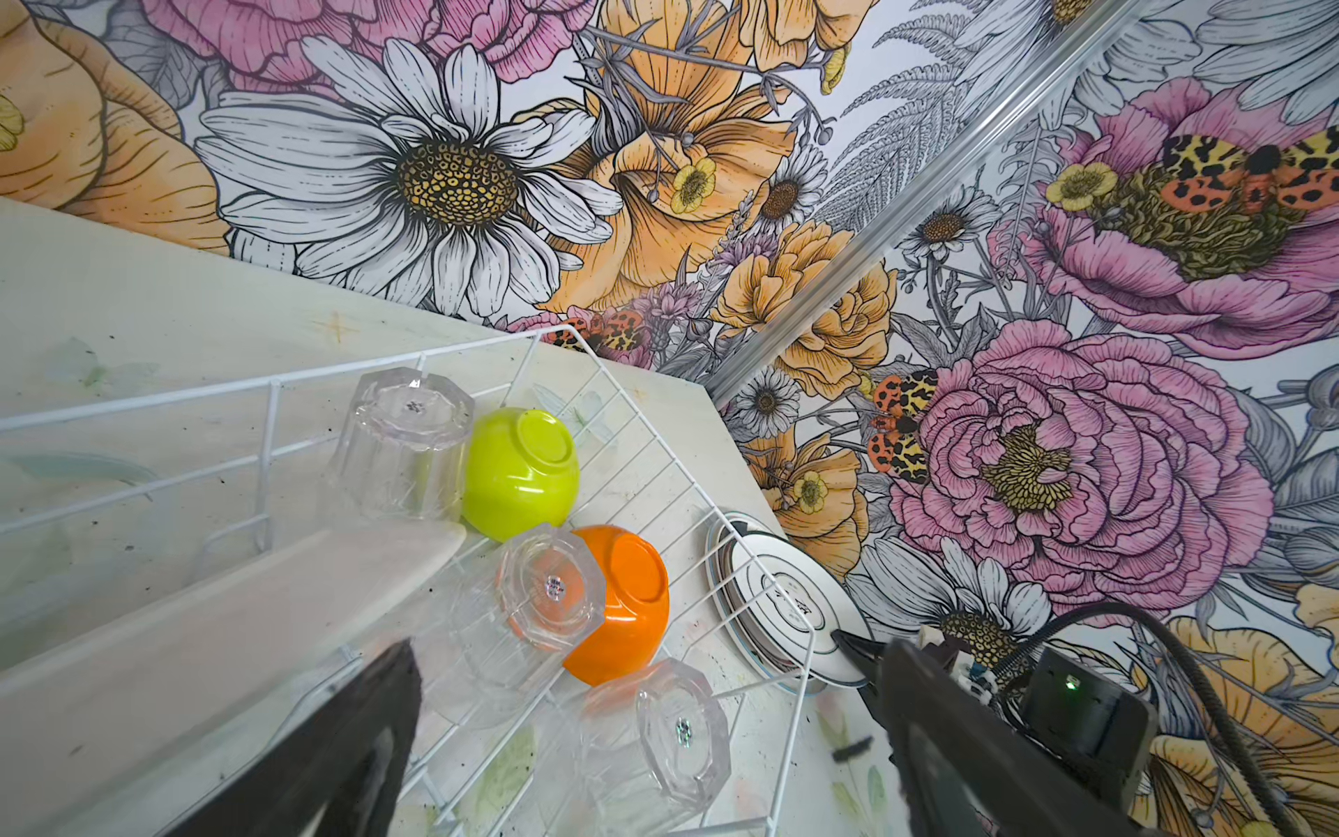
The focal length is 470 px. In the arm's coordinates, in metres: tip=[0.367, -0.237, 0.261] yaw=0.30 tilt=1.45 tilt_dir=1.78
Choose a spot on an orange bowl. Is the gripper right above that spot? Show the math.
Orange bowl: pixel (621, 646)
Where the gripper would land: below the picture
Offset right in the picture ≈ 0.123 m
Offset up in the picture ≈ 0.128 m
Picture right, in the arm's axes = (cos(yaw), sin(yaw)) = (cos(0.30), sin(0.30)) = (0.955, 0.296)
Picture up, in the arm's axes = (-sin(yaw), cos(yaw)) = (-0.296, 0.955)
Move = offset right * picture right + offset up * picture up = 0.123 * (0.955, 0.296) + 0.128 * (-0.296, 0.955) = (0.080, 0.159) m
New position = tip + move = (0.367, -0.237) + (0.080, 0.159) = (0.447, -0.078) m
Length of the move = sqrt(0.080^2 + 0.159^2) = 0.178 m
Lined up (within 0.02 m)? 0.178 >= 0.02, so no
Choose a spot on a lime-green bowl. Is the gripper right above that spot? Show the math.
Lime-green bowl: pixel (523, 475)
Where the gripper would land: below the picture
Offset right in the picture ≈ 0.018 m
Offset up in the picture ≈ 0.206 m
Picture right, in the arm's axes = (cos(yaw), sin(yaw)) = (cos(0.30), sin(0.30)) = (0.955, 0.296)
Picture up, in the arm's axes = (-sin(yaw), cos(yaw)) = (-0.296, 0.955)
Move = offset right * picture right + offset up * picture up = 0.018 * (0.955, 0.296) + 0.206 * (-0.296, 0.955) = (-0.044, 0.202) m
New position = tip + move = (0.367, -0.237) + (-0.044, 0.202) = (0.323, -0.035) m
Length of the move = sqrt((-0.044)^2 + 0.202^2) = 0.207 m
Lined up (within 0.02 m)? 0.207 >= 0.02, so no
